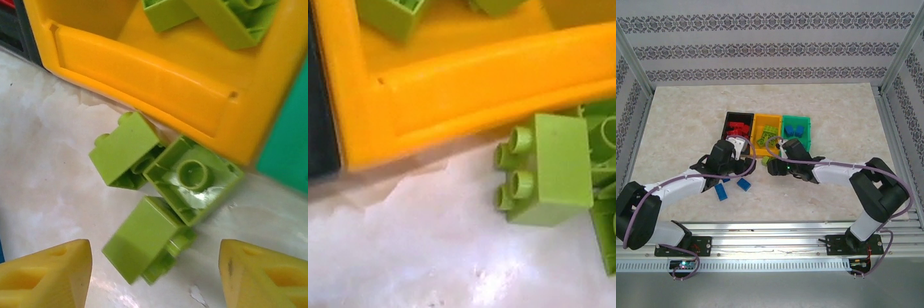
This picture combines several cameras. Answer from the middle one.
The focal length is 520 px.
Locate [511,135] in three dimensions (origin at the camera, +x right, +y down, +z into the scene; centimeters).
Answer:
(1.7, -0.6, 17.8)

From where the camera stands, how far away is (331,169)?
14.9cm

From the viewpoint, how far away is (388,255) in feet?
0.583

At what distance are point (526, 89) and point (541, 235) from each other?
5.8 cm

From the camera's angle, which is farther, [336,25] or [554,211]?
[554,211]

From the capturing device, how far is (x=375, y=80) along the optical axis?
14.3 cm

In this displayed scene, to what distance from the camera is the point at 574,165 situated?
173mm

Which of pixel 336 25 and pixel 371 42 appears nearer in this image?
pixel 336 25

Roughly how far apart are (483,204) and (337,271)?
5.7cm

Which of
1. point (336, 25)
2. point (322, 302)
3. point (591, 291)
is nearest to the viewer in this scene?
point (336, 25)

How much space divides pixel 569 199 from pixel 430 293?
5.7cm

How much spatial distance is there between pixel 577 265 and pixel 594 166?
3.7cm

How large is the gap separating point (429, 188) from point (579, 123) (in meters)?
0.058

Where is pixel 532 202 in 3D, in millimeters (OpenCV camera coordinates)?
(23, 16, 170)

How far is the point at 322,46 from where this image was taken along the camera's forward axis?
0.131 m

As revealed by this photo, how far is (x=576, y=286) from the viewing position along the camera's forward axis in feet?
0.628

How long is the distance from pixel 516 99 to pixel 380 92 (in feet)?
0.159

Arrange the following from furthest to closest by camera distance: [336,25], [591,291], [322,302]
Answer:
[591,291] → [322,302] → [336,25]

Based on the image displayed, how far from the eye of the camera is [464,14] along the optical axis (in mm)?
217

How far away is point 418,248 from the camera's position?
18.1 centimetres

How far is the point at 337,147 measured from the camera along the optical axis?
0.147 m

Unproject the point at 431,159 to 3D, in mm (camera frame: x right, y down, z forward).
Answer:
(-11, 2, 194)
